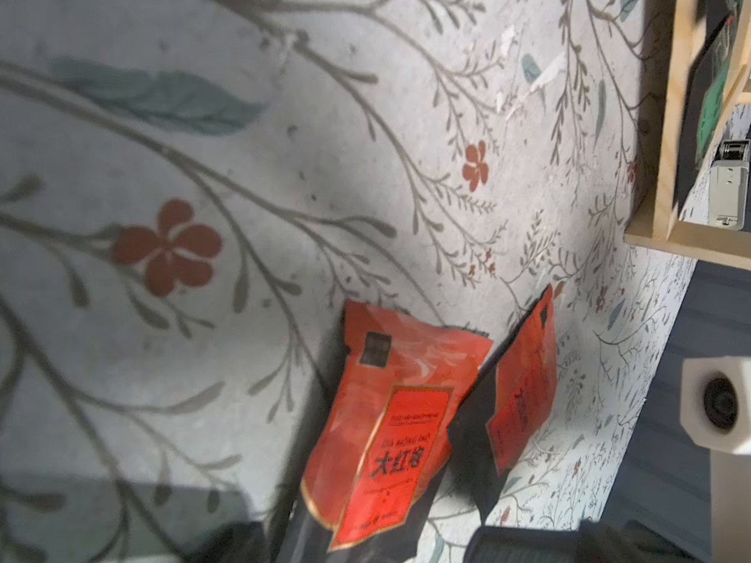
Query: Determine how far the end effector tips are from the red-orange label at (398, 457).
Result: about 34 millimeters
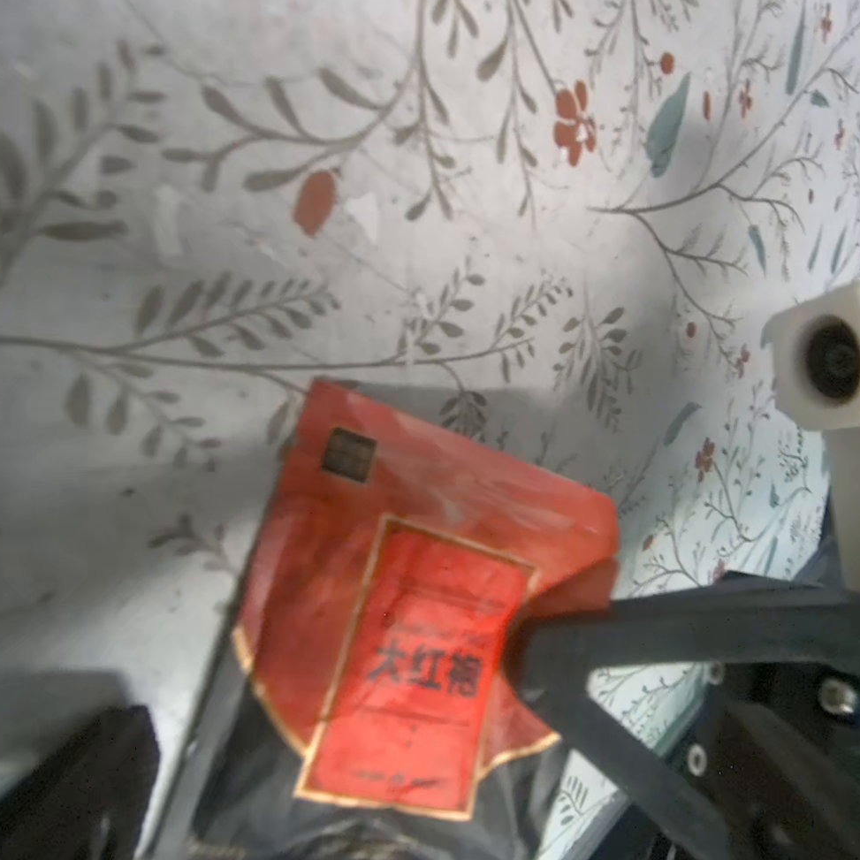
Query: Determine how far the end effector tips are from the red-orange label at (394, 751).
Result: about 36 millimeters
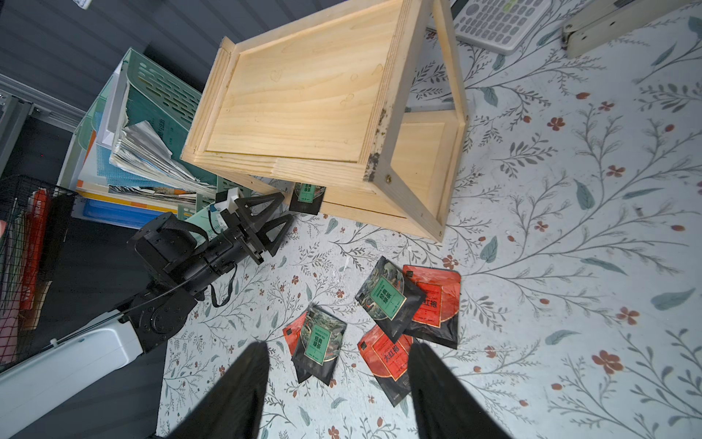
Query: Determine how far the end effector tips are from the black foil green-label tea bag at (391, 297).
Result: about 284 millimeters
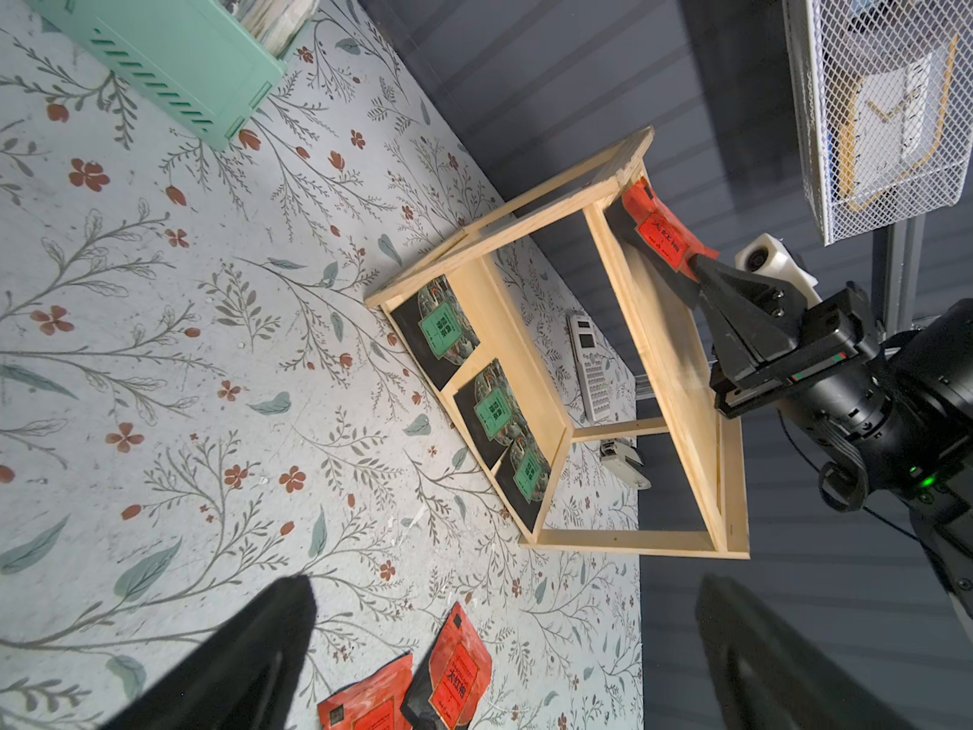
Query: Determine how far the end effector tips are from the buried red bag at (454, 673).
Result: about 327 millimeters
